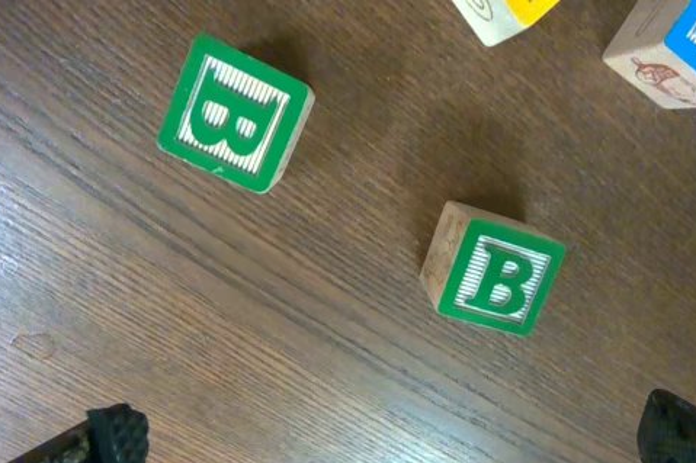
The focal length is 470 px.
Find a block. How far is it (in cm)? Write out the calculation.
Position in the image: (491, 263)
Opposite edges: (429, 251), (548, 291)
Apparent size = sqrt((548 - 429)**2 + (291 - 251)**2) = 126 px
Real size ~ 3.8 cm
Depth = focal length * real size / apparent size = 470 * 3.8 / 126 = 14.2 cm
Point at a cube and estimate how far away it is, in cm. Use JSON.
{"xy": [695, 50], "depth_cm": 12.1}
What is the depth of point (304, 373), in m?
0.172
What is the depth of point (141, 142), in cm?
14.6
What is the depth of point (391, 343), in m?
0.171
